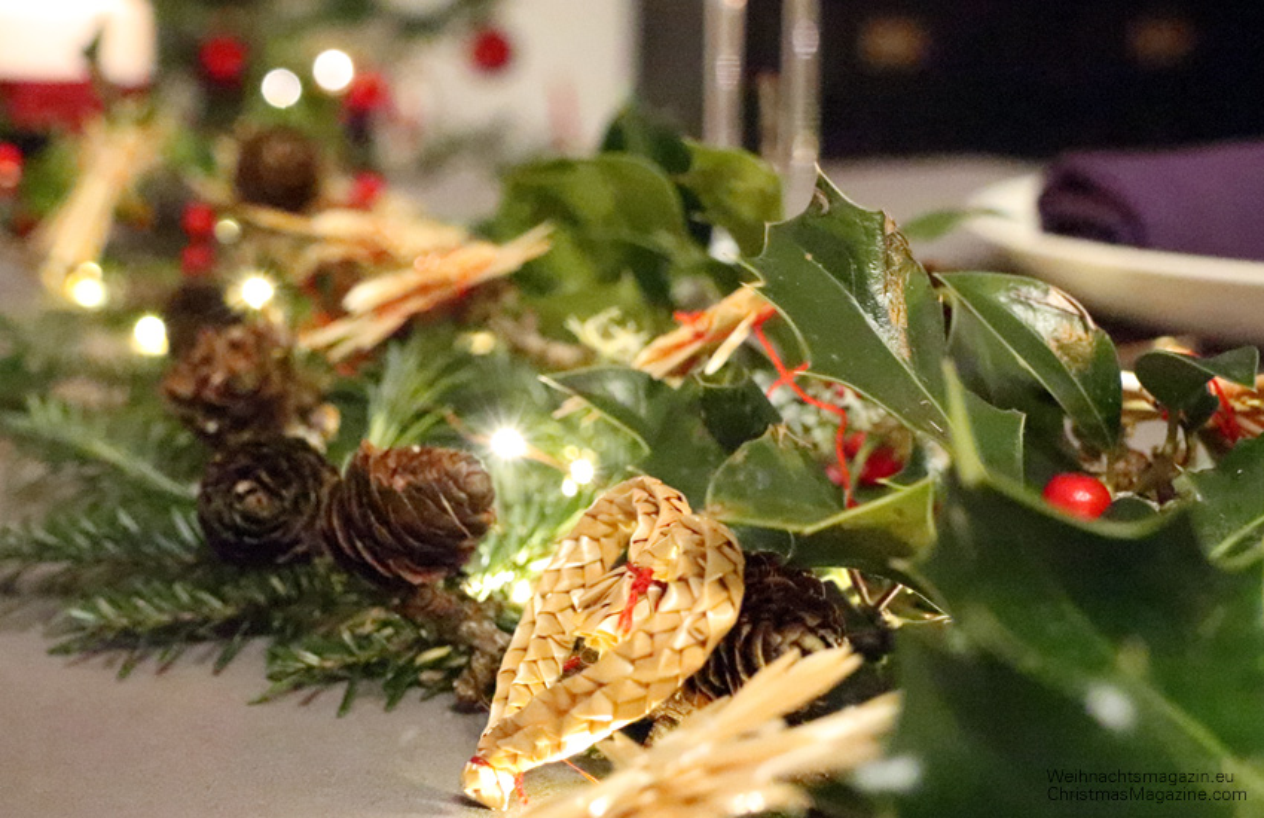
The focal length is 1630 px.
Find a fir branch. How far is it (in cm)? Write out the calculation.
Location: (208, 609)
Edges: (60, 626), (369, 591)
Size in pixels = sqrt((369 - 60)**2 + (626 - 591)**2) = 311 px
Physical size ~ 5.7 cm
Depth = focal length * physical size / size in pixels = 1630 * 5.7 / 311 = 29.9 cm
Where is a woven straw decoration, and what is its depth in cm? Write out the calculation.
Location: (607, 629)
Edges: (476, 799), (699, 516)
Size in pixels = sqrt((699 - 476)**2 + (799 - 516)**2) = 360 px
Physical size ~ 5.4 cm
Depth = focal length * physical size / size in pixels = 1630 * 5.4 / 360 = 24.4 cm
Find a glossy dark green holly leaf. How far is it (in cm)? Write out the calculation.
Location: (858, 307)
Edges: (802, 214), (945, 435)
Size in pixels = sqrt((945 - 802)**2 + (435 - 214)**2) = 263 px
Physical size ~ 4.0 cm
Depth = focal length * physical size / size in pixels = 1630 * 4.0 / 263 = 24.8 cm
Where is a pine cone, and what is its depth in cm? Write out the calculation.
Location: (408, 513)
Edges: (324, 537), (492, 491)
Size in pixels = sqrt((492 - 324)**2 + (537 - 491)**2) = 174 px
Physical size ~ 3.0 cm
Depth = focal length * physical size / size in pixels = 1630 * 3.0 / 174 = 28.1 cm
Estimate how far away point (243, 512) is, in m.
0.302
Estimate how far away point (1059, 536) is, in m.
0.201
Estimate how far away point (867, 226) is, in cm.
25.3
